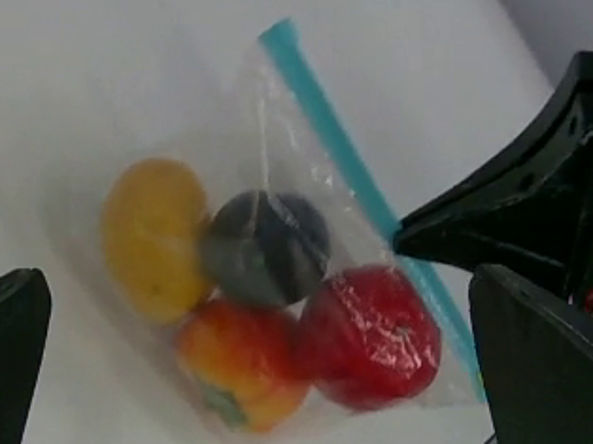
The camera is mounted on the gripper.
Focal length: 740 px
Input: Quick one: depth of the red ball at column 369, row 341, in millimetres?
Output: 354 mm.
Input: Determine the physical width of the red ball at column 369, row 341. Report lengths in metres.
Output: 0.067 m.
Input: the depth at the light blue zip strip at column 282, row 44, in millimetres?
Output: 326 mm.
